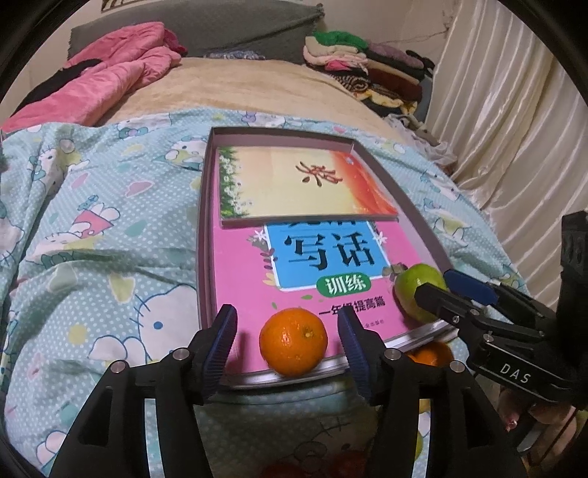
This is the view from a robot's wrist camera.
How far is the orange @ (x=293, y=341) from where the picture was taken? A rough figure will do. Don't use digits.
Answer:
Twelve centimetres.
Between the shallow box @ (x=204, y=228) and the orange @ (x=293, y=341), what's the distance? A rough figure will do. Don't use digits.
Answer:
Eleven centimetres.
distance the pink book @ (x=243, y=272) and the surface at (x=277, y=342)
A rough figure will do. Don't use digits.
Answer:
Seven centimetres.
I need the actual distance from the surface at (x=328, y=330) to the surface at (x=164, y=338), not the on-screen one. A rough figure will do. Don't use digits.
Answer:
Twelve centimetres.
Which object lies further away from the lens, the pink book @ (x=243, y=272) or the surface at (x=164, y=338)?
Answer:
The pink book @ (x=243, y=272).
